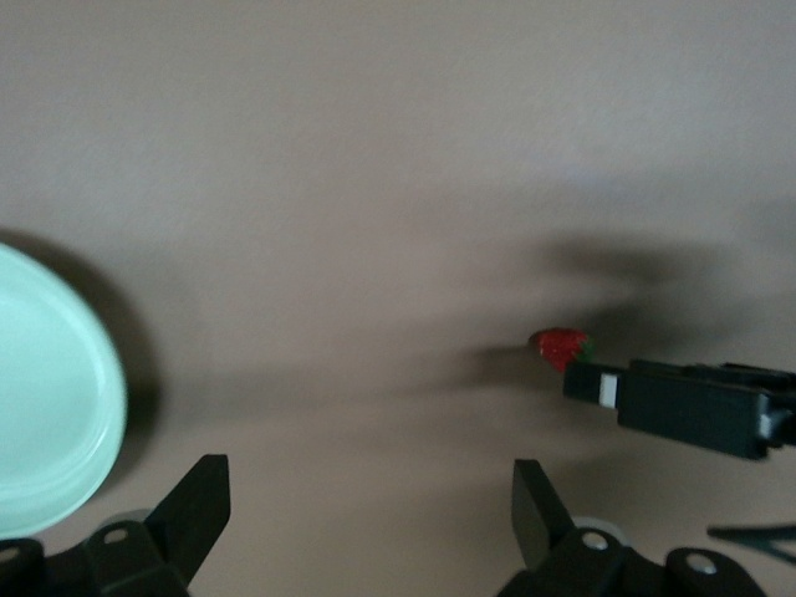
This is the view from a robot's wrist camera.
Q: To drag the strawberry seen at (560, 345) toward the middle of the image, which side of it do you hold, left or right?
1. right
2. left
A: 2
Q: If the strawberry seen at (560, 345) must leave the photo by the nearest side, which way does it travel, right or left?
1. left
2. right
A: 2
